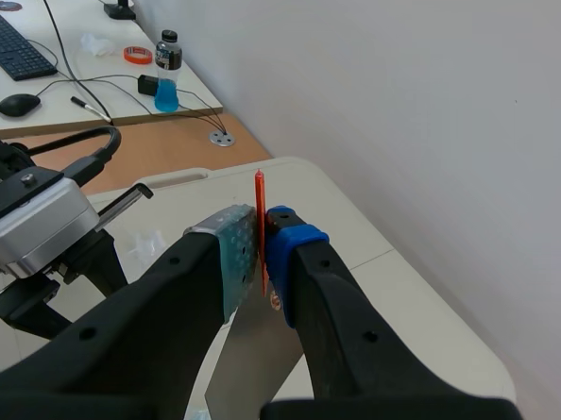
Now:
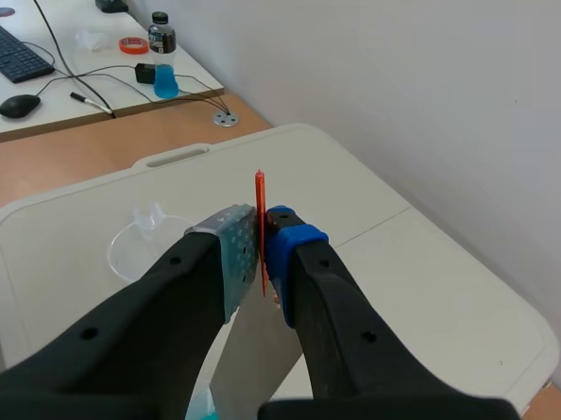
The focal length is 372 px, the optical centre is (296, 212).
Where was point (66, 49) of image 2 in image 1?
[70, 52]
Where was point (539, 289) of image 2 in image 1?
[504, 336]
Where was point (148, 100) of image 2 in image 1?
[148, 112]
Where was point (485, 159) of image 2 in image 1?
[465, 211]
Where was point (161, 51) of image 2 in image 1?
[166, 67]
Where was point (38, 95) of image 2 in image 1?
[38, 96]
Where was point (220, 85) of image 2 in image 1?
[219, 104]
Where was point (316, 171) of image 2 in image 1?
[308, 206]
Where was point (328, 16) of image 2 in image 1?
[332, 58]
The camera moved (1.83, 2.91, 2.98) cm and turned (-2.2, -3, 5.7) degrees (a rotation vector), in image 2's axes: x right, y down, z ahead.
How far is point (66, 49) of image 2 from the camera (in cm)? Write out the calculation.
In image 1: (70, 52)
Lens distortion: small
Without the rotation = (70, 52) rotated by (2.2, 3, -5.7) degrees = (77, 62)
Parallax in y = 62 − 49 = 13 px
Pixels from centre = 62 − 212 = -150 px
Depth = (focal length × move down − pixels from centre × move ahead) ÷ parallax = (372 × 2.91 − (-150) × 2.98) ÷ 13 = (1082.52 − (-447)) ÷ 13 = 1529.52 ÷ 13 = 117.7 cm
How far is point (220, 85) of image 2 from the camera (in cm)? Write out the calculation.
In image 1: (219, 104)
Lens distortion: small
Without the rotation = (219, 104) rotated by (2.2, 3, -5.7) degrees = (227, 97)
Parallax in y = 97 − 85 = 12 px
Pixels from centre = 97 − 212 = -115 px
Depth = (focal length × move down − pixels from centre × move ahead) ÷ parallax = (372 × 2.91 − (-115) × 2.98) ÷ 12 = (1082.52 − (-342.7)) ÷ 12 = 1425.22 ÷ 12 = 118.8 cm
